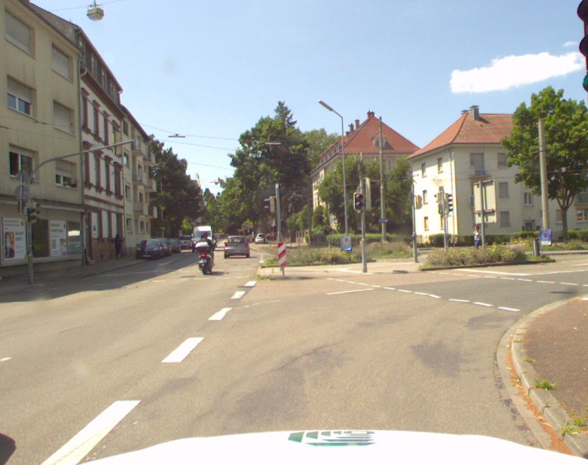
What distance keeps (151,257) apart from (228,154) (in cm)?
1785

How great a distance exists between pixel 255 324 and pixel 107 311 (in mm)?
3658

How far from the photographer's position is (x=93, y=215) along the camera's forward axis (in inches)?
1337

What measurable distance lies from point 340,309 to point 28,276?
18121 mm

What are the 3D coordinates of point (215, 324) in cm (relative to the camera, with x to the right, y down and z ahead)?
(-130, 153, 909)

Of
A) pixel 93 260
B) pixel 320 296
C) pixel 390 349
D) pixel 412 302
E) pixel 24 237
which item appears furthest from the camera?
pixel 93 260

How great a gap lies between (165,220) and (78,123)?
47042 mm

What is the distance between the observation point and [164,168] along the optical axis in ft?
214

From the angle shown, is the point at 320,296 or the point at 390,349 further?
the point at 320,296

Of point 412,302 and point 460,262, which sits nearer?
point 412,302

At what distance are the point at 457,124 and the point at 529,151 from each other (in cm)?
1781

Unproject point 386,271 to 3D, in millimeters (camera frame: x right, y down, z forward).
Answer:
(3383, 1385, 19123)

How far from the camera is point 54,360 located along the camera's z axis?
6.82 m

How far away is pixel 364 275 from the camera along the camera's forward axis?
1794 centimetres

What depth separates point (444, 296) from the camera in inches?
458

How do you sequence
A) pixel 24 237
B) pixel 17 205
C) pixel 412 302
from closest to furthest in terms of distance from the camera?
pixel 412 302, pixel 17 205, pixel 24 237

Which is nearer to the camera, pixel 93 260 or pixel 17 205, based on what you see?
pixel 17 205

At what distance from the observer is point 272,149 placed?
174 ft

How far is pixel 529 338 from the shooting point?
670 centimetres

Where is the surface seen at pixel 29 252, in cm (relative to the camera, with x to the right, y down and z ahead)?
(-983, 72, 2054)

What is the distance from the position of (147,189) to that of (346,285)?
145 feet

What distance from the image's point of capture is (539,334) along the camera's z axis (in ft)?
22.4

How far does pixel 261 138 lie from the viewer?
52123 millimetres
